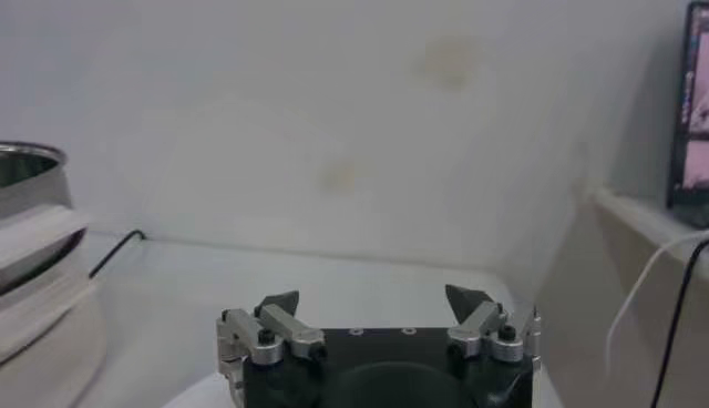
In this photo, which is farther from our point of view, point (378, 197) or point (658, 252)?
point (378, 197)

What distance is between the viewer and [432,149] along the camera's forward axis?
0.559 meters

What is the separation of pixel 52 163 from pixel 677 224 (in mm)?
689

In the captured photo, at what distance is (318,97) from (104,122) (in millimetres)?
340

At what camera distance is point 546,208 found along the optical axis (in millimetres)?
582

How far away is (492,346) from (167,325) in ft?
1.449

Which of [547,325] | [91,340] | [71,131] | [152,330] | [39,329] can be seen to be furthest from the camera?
[547,325]

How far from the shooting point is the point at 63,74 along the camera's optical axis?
0.546 m

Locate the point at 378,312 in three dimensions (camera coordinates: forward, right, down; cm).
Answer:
(49.9, 2.7, 14.1)

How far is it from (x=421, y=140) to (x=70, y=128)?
55.5cm

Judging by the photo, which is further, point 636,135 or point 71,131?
point 71,131

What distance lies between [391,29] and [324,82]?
0.119m

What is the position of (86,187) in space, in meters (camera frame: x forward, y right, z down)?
(0.619, -0.462, -0.035)

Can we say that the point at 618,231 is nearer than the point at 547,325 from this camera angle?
Yes

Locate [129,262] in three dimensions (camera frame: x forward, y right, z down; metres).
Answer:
(0.593, -0.373, 0.087)

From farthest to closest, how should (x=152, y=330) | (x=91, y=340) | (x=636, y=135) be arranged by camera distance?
(x=636, y=135) → (x=152, y=330) → (x=91, y=340)

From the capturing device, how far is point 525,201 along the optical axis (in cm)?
57.9

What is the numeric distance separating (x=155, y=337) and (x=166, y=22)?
1.405 feet

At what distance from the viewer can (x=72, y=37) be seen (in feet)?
1.726

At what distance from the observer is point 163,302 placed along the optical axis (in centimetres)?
50.4

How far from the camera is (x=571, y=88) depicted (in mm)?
515

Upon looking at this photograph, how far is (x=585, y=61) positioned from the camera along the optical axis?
501 mm

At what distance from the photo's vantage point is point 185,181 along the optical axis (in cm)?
60.7
